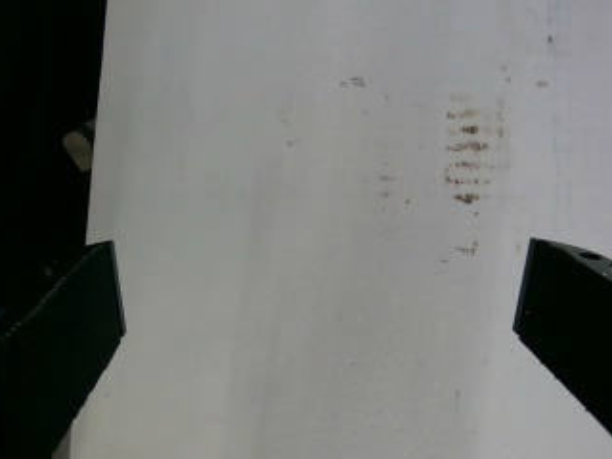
What's the camera depth reading for the surface at <570, 77>?
A. 10.2 cm
B. 17.3 cm
C. 29.4 cm
C.
please estimate depth for the surface at <373, 276>
A. 26.6 cm
B. 16.1 cm
A.
Please determine how far apart the surface at <109, 125> and the surface at <148, 352> are.
A. 2.9 cm
B. 14.2 cm
C. 8.4 cm
D. 4.9 cm
B.
How much distance lies between the surface at <224, 264> and the surface at <373, 276>, point to point?
A. 72.4 cm
B. 9.4 cm
C. 18.5 cm
D. 36.6 cm
B.
How far is the surface at <570, 77> located from the surface at <502, 222>?
A. 3.6 cm
B. 6.4 cm
C. 2.1 cm
D. 11.2 cm
D.
How far is the surface at <266, 152> from me, looking through this camera?
A. 8.5 cm
B. 14.9 cm
C. 26.2 cm
C.
camera to the surface at <109, 125> distance pls
A. 24.9 cm
B. 102.8 cm
C. 12.3 cm
D. 50.6 cm
A.
Depth of the surface at <224, 264> from the viewer?
A. 16.3 cm
B. 39.6 cm
C. 25.4 cm
C.
